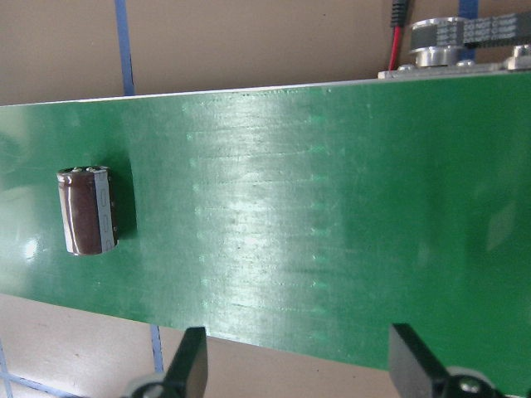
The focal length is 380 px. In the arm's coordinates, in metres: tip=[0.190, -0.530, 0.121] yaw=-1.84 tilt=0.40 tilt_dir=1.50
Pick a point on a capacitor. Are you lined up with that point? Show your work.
Capacitor: pixel (85, 190)
Going straight down, the gripper lands at: (328, 289)
Error right in the image ≈ -0.146 m
Error up in the image ≈ 0.053 m
Image right, in the arm's axes = (cos(yaw), sin(yaw)) = (cos(-1.84), sin(-1.84)) = (-0.266, -0.964)
Image up, in the arm's axes = (-sin(yaw), cos(yaw)) = (0.964, -0.266)
Move = error right × image right + error up × image up = -0.146 × (-0.266, -0.964) + 0.053 × (0.964, -0.266) = (0.090, 0.127) m
Goal = tip + move = (0.190, -0.530) + (0.090, 0.127) = (0.280, -0.403) m
Distance to move = √(0.090² + 0.127²) = 0.156 m
Lined up (within 0.02 m)? 0.156 ≥ 0.02, so no
